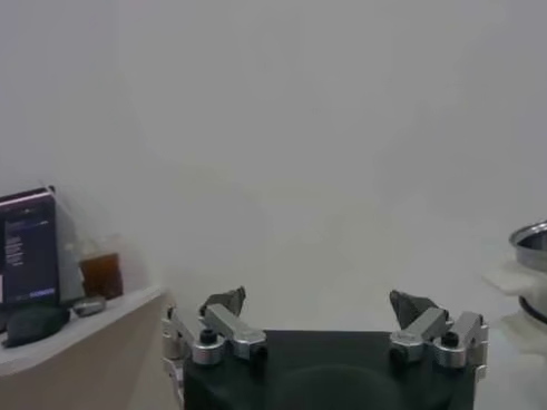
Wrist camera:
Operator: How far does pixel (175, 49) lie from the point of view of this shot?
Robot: Approx. 73.7 cm.
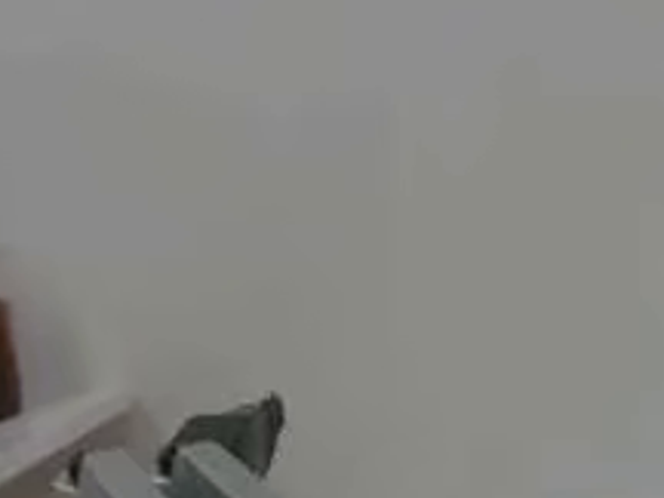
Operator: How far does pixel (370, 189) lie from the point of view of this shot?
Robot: Approx. 73.1 cm.
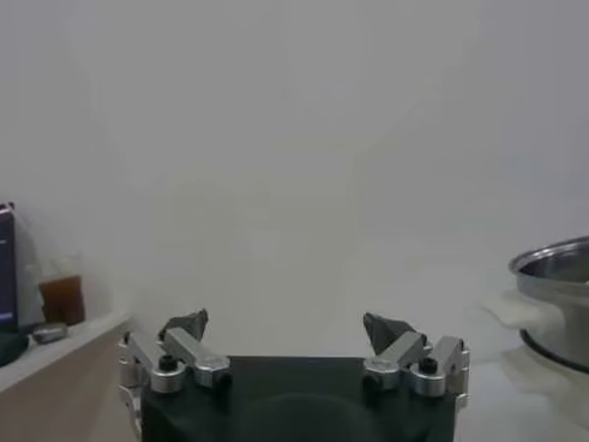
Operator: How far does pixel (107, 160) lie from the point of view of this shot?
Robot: Approx. 72.1 cm.
